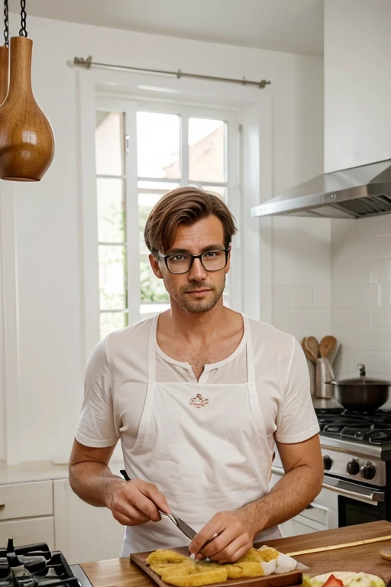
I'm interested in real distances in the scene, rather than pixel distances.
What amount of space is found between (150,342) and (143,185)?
2.06 metres

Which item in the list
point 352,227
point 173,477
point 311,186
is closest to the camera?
point 173,477

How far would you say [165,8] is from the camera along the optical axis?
3404 mm

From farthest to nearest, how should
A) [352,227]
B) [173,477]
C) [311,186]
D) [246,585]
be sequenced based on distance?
[352,227], [311,186], [173,477], [246,585]

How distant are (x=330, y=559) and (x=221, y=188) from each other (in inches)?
111

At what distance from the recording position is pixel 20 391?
343 cm

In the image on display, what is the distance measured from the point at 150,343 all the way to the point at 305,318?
7.27 feet

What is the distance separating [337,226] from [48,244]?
1.66m

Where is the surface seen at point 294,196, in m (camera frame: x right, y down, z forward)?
(0.47, -0.46, 3.38)

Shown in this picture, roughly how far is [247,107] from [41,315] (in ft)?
5.48

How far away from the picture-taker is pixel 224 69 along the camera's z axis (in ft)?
12.8

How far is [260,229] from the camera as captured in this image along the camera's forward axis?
400cm

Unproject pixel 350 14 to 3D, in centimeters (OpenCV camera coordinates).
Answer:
(76, -136, 349)

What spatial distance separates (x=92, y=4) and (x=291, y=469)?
7.92 ft

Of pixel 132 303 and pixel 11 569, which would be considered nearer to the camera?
pixel 11 569

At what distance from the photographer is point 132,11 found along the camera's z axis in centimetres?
342

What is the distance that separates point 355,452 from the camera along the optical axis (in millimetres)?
2865

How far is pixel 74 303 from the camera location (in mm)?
3545

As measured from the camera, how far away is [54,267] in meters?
3.50

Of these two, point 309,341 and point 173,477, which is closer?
point 173,477

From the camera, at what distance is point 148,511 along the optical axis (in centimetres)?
162

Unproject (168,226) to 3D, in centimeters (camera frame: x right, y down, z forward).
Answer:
(-7, -18, 188)

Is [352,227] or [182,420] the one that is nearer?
[182,420]
